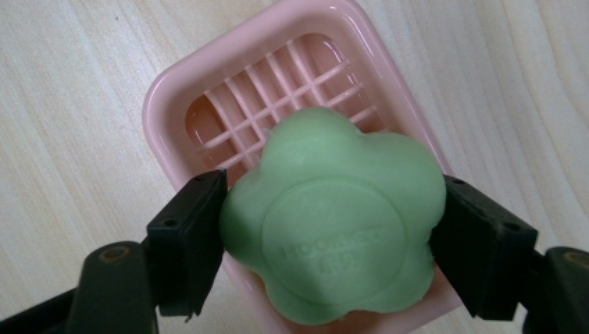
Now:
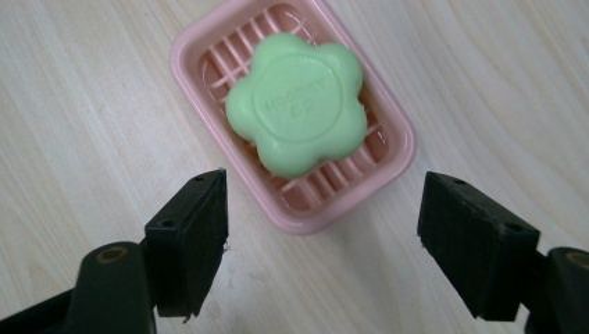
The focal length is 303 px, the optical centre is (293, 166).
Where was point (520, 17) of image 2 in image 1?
out of view
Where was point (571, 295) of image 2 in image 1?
on the gripper
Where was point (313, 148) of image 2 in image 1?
[349, 307]
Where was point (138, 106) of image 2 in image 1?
[103, 151]
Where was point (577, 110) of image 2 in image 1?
out of view
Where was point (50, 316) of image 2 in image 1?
on the gripper
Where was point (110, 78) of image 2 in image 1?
[65, 107]
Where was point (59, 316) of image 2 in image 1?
on the gripper
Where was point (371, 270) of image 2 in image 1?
out of view
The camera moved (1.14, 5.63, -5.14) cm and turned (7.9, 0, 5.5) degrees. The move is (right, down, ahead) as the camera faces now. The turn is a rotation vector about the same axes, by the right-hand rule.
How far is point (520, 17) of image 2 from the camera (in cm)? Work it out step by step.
Match in image 1: out of view, so can't triangulate
Depth by eye ≈ 17.7 cm
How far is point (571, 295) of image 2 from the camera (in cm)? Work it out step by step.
Match in image 1: it moves with the camera, so can't triangulate
Depth by eye ≈ 5.2 cm
